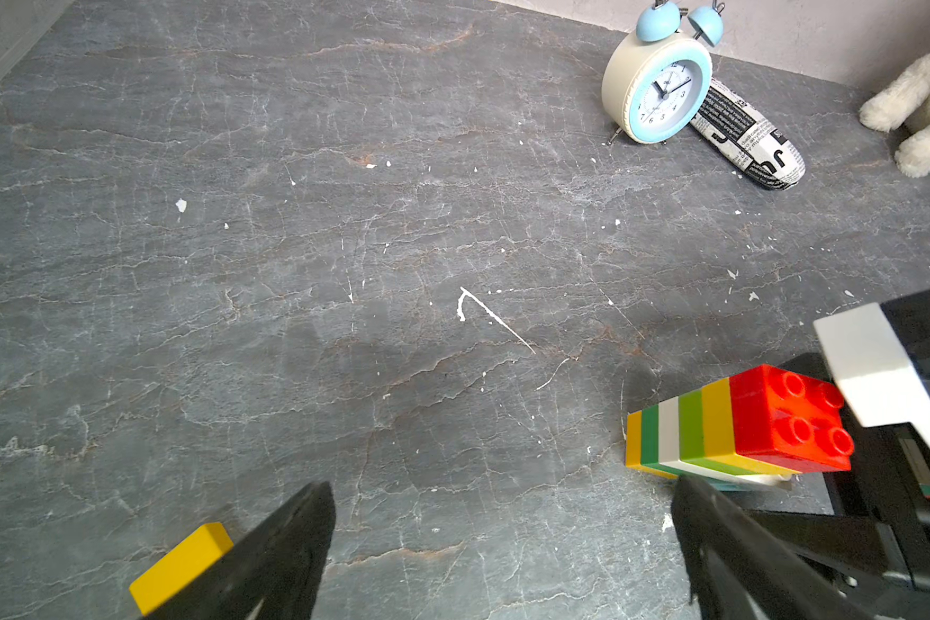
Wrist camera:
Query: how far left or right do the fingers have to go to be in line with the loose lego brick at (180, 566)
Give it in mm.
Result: Probably 145 mm left.
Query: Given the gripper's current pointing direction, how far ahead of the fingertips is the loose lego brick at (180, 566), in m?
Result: Approximately 0.030 m.
